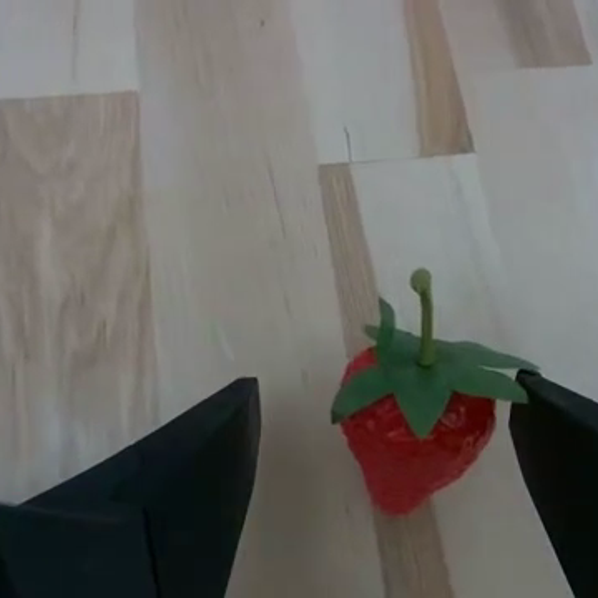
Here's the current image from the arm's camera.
[INFO] the strawberry at [419, 416] lateral offset from jaws (millimetres; positive means right): +5
